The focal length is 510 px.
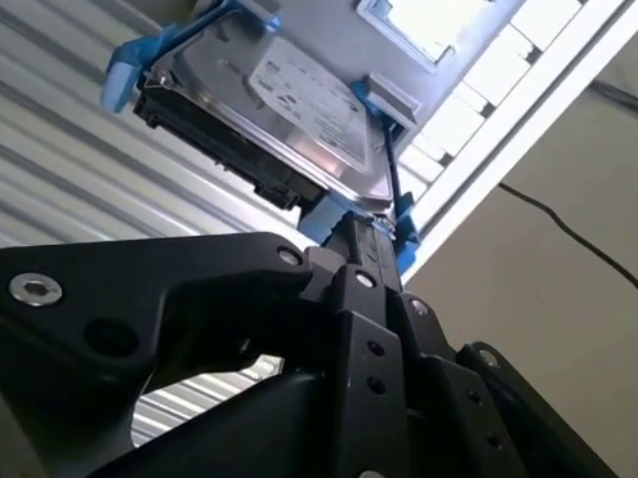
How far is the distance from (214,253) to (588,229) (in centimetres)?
133.7

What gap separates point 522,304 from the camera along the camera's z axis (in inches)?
54.15

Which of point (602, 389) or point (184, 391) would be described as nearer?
point (184, 391)

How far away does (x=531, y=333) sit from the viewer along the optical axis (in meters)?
1.43

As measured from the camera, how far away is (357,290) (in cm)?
11.2

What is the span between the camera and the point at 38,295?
72mm

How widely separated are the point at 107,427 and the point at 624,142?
129.5 centimetres

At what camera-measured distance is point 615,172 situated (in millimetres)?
1159

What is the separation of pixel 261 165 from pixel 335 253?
0.05 m

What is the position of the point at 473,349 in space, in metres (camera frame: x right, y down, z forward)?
(0.035, 0.025, 0.114)

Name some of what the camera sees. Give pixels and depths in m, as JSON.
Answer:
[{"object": "disk", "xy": [280, 97], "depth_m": 0.206}]

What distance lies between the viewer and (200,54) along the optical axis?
0.19 metres

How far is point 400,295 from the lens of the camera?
0.12 metres

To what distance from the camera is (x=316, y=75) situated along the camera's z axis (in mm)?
269

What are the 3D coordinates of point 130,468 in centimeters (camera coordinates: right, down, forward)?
(-2.2, 2.7, 6.1)

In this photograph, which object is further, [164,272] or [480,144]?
[480,144]

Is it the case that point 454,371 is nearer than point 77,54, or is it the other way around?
point 454,371
